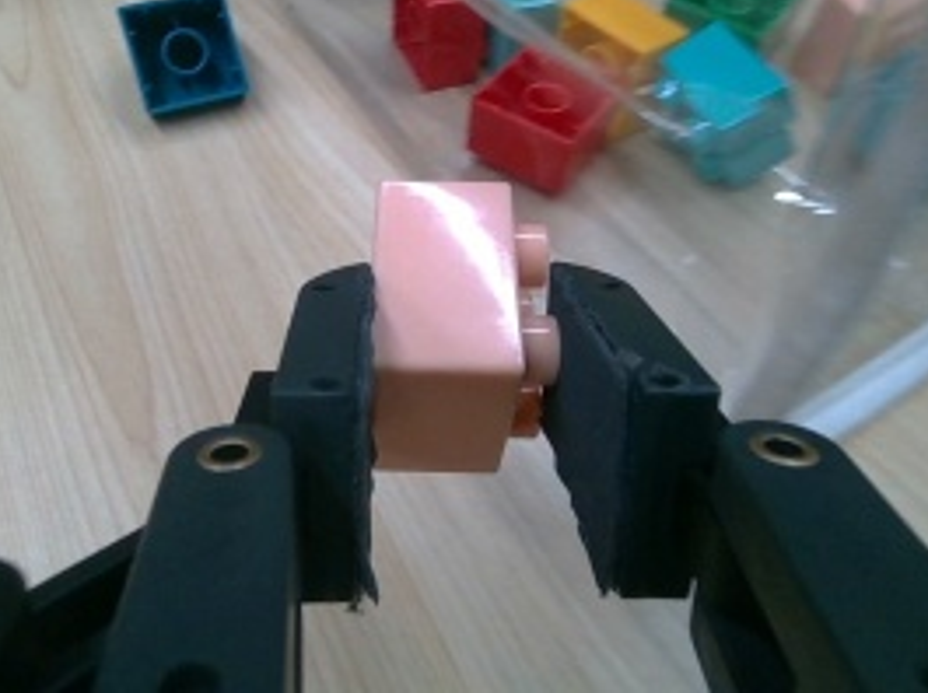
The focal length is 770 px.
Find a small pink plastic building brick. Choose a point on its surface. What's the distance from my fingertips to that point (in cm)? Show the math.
Where the fingertips would meet: at (455, 318), depth ≈ 11.2 cm
Small pink plastic building brick: at (464, 341), depth ≈ 9.3 cm
Ahead = object depth − fingertip depth = 9.3 − 11.2 = -1.9 cm
Right of the fingertips ≈ 0.0 cm
Down from the fingertips ≈ 0.2 cm
Total distance = √(ahead² + right² + down²) = √((-1.9)² + 0.0² + 0.2²) = 1.9 cm
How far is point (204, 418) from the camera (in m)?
0.17
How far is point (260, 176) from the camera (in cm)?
22.1
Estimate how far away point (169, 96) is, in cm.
23.2
